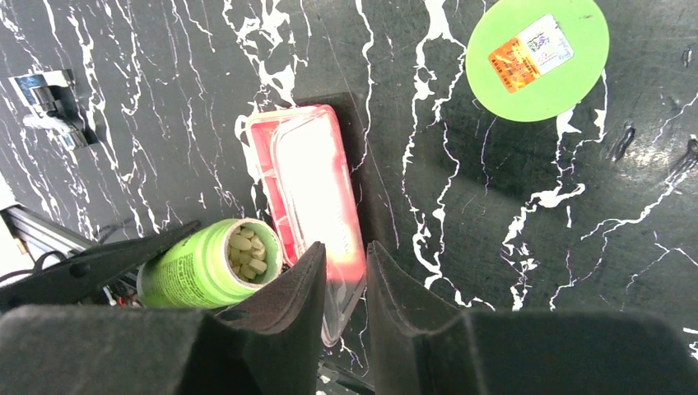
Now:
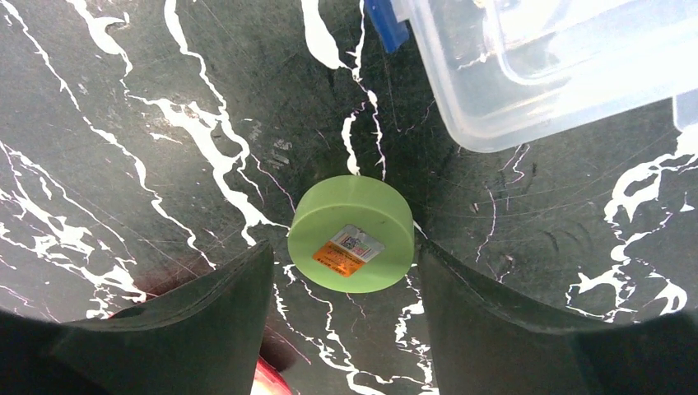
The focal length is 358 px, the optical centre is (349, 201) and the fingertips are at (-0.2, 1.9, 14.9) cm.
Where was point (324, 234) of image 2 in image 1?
[515, 26]
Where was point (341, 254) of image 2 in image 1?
[520, 58]
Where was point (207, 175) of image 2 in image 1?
out of view
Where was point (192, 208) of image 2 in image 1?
[387, 6]
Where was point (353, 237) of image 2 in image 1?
[544, 34]
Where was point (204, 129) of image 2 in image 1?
out of view
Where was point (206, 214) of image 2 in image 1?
[396, 16]
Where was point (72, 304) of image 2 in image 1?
[233, 104]
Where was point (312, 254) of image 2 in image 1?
[489, 53]
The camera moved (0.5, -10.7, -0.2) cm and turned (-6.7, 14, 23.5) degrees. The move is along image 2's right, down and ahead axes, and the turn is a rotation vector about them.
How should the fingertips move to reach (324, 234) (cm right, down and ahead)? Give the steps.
Same point in image 1: (515, 26)
Lens distortion: small
With the camera's turn undone = (515, 26) rotated by (6.7, -14, -23.5) degrees = (337, -53)
Shift in y = -53 - 234 = -287 px
Pixels from centre = -53 - 201 = -254 px
Depth = (focal length * move down - pixels from centre * move ahead) / shift = (358 * (-10.7) - (-254) * (-0.2)) / (-287) = (-3830.6 - 50.8) / (-287) = -3881.4 / (-287) = 13.5 cm
Right of the camera = (x - centre x) * depth / focal length = (324 - 349) * 13.5 / 358 = -0.9 cm
Down from the camera = (y - centre y) * depth / focal length = (234 - 201) * 13.5 / 358 = 1.2 cm
From the fingertips = (right, down, depth) - fingertips = (-0.9, 1.2, 13.5) - (-0.2, 1.9, 14.9) = (-0.7, -0.7, -1.4) cm
Between the fingers? maybe
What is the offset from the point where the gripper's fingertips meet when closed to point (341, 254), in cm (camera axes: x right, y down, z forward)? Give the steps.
Same point in image 1: (520, 58)
Lens distortion: small
With the camera's turn undone = (520, 58) rotated by (6.7, -14, -23.5) degrees = (354, -22)
Shift in y = -22 - 254 = -276 px
Pixels from centre = -22 - 201 = -223 px
Depth = (focal length * move down - pixels from centre * move ahead) / shift = (358 * (-10.7) - (-223) * (-0.2)) / (-276) = (-3830.6 - 44.6) / (-276) = -3875.2 / (-276) = 14.0 cm
Right of the camera = (x - centre x) * depth / focal length = (341 - 349) * 14.0 / 358 = -0.3 cm
Down from the camera = (y - centre y) * depth / focal length = (254 - 201) * 14.0 / 358 = 2.1 cm
From the fingertips = (right, down, depth) - fingertips = (-0.3, 2.1, 14.0) - (-0.2, 1.9, 14.9) = (-0.1, 0.2, -0.9) cm
Between the fingers? yes
